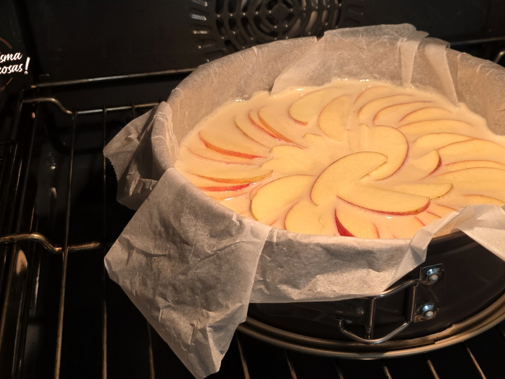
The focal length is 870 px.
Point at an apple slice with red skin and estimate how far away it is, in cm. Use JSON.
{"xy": [384, 200], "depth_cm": 54.9}
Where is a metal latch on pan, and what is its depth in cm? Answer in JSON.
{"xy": [412, 302], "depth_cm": 48.5}
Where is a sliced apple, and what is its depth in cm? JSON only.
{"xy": [484, 182], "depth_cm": 58.2}
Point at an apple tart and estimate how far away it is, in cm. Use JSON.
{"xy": [351, 159], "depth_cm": 59.1}
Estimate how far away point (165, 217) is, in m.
0.49
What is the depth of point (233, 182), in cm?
58.2
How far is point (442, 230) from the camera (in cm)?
47.3
